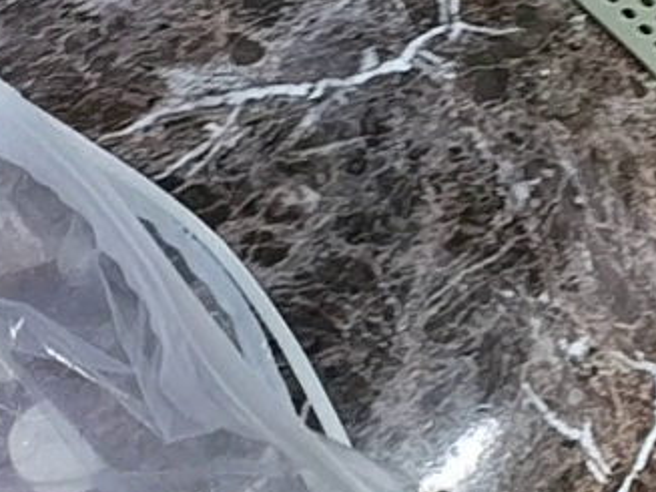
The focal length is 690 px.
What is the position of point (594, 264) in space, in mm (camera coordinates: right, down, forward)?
(134, 11, 330)

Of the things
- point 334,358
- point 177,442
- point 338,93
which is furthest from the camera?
point 338,93

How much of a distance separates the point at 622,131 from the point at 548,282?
11.5cm

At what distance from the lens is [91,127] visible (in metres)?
0.244

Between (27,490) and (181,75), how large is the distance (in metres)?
0.164

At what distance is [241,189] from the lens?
0.866 ft

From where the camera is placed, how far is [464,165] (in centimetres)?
31.1

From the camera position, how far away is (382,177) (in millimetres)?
291

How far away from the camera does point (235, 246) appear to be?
0.257 meters

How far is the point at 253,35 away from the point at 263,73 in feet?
0.059

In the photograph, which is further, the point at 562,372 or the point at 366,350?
the point at 562,372

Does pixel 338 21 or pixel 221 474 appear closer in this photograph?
pixel 221 474

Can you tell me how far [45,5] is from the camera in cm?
24.6

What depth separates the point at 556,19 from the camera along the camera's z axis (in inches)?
14.36

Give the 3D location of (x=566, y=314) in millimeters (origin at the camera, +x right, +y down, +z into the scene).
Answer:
(113, 34, 314)

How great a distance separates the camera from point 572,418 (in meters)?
0.301

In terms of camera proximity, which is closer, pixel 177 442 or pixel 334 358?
pixel 177 442

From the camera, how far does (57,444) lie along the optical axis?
195 millimetres

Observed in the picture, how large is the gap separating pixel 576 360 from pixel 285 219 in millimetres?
154

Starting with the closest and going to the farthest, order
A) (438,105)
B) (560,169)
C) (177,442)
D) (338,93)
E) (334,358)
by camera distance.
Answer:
(177,442) < (334,358) < (338,93) < (438,105) < (560,169)

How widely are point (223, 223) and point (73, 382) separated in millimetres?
87

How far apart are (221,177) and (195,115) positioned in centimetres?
2.7

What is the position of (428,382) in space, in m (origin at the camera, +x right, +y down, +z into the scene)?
(0.040, 0.056, 0.276)
